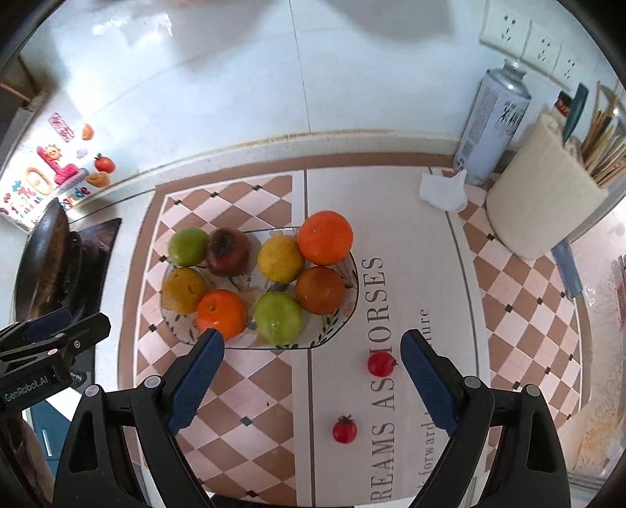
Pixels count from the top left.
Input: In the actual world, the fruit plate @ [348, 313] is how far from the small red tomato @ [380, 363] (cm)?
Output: About 7.1 centimeters, straight-line.
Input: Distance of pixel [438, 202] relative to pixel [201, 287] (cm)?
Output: Roughly 37.2 centimeters in a straight line.
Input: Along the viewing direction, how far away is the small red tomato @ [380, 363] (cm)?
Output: Roughly 25.1 centimeters.
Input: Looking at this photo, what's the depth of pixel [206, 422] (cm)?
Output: It's 25.8 centimeters away.
